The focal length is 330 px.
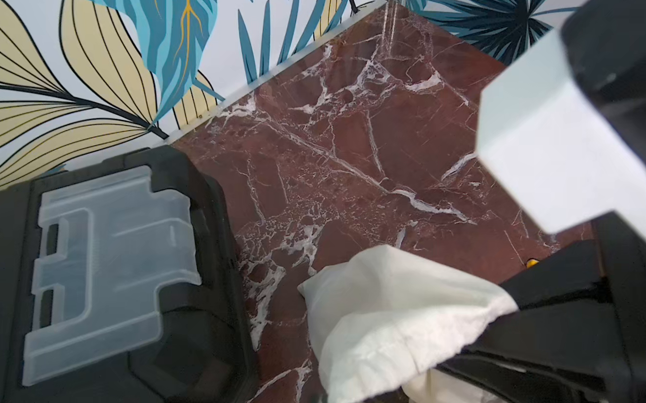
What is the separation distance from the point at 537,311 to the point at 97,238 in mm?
261

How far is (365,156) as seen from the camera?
0.490 metres

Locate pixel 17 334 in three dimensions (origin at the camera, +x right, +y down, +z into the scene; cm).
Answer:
(-18.8, 7.7, 20.4)

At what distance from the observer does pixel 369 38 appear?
0.624m

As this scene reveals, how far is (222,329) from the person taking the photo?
0.238m

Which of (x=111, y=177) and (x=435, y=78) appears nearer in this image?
(x=111, y=177)

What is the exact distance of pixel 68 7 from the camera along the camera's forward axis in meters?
0.381

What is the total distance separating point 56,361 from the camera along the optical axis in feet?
0.636

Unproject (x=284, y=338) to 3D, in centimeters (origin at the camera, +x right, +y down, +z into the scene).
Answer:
(-4.3, 14.5, 36.7)

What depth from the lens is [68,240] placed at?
234 millimetres

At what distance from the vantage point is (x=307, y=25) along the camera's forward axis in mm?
627

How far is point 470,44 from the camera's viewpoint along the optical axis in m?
0.602

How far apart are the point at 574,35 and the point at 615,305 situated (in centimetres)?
7.8

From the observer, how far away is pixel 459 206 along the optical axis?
44.0 cm

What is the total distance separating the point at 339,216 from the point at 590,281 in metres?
0.342

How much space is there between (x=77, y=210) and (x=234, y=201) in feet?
0.732

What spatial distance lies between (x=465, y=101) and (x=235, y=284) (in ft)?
1.477

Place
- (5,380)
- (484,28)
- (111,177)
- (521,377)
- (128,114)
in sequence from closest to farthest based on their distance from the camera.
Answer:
(521,377)
(5,380)
(111,177)
(128,114)
(484,28)

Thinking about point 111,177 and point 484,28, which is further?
point 484,28

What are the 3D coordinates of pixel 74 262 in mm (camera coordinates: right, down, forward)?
(-168, 39, 226)

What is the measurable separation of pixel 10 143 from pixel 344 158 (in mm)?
415

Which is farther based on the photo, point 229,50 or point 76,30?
point 229,50

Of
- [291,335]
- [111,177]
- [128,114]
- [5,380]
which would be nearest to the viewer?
[5,380]
